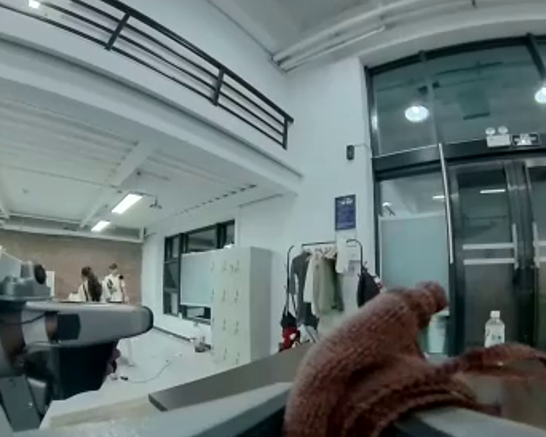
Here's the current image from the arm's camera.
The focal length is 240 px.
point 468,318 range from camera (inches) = 75.2
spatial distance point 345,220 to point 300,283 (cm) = 94.8
